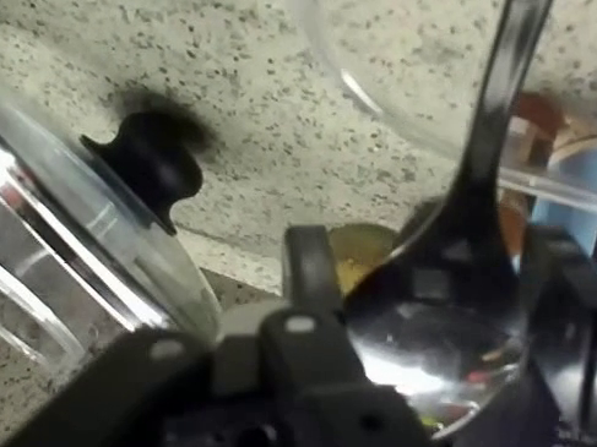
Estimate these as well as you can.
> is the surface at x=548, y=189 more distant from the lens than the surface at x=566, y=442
Yes.
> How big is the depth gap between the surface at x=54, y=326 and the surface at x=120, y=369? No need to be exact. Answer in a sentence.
The surface at x=54, y=326 sits 8 inches further back.
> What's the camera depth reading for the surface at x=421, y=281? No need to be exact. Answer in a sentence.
The depth is 7 inches.
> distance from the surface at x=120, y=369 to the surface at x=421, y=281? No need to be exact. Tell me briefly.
Roughly 3 inches.
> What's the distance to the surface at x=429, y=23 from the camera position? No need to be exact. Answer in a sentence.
I'd estimate 11 inches.
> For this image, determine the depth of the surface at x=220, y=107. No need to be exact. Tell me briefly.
Roughly 14 inches.
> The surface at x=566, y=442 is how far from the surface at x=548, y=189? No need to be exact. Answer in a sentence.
They're about 3 inches apart.
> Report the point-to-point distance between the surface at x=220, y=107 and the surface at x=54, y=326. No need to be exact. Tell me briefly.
roughly 4 inches
